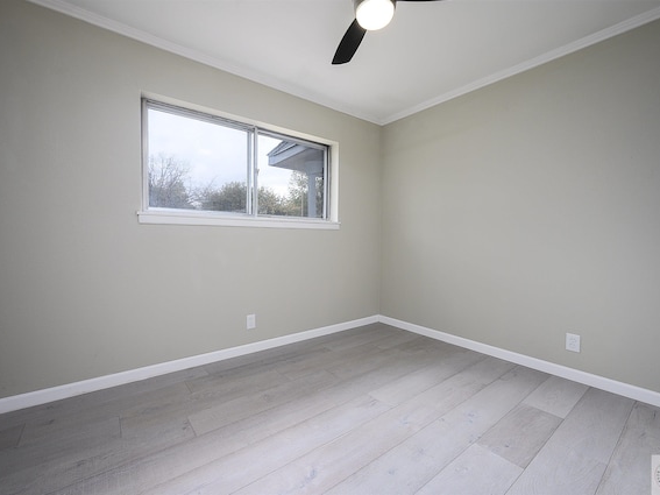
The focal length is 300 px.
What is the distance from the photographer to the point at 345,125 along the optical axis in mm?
3352

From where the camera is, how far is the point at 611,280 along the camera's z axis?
6.97 ft

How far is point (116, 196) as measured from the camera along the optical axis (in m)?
2.05

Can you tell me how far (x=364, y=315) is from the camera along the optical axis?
3.63 m

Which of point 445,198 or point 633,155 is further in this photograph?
point 445,198

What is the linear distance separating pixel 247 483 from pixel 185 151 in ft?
7.46

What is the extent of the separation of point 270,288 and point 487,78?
2.71 m

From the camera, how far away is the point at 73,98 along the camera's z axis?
189cm

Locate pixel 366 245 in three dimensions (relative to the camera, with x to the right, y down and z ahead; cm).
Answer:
(43, -3, 361)

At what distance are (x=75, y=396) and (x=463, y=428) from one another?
7.89 feet

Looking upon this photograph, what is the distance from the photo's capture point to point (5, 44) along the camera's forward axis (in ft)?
5.58

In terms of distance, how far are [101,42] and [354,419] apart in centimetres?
291

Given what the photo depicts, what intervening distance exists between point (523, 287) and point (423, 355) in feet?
3.36

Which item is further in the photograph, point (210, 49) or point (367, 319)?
point (367, 319)

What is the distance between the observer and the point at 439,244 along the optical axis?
3.14 m

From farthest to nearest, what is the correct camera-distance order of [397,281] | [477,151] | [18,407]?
[397,281]
[477,151]
[18,407]

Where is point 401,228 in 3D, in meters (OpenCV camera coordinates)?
(0.82, -0.22, 3.51)

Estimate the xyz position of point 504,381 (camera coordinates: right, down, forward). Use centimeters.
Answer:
(129, 99, 225)

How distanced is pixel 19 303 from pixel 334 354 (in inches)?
87.2

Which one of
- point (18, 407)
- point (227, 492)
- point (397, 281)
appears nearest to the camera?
point (227, 492)

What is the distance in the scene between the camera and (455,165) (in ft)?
9.78

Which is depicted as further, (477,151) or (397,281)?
(397,281)

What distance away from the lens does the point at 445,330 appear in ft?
10.1
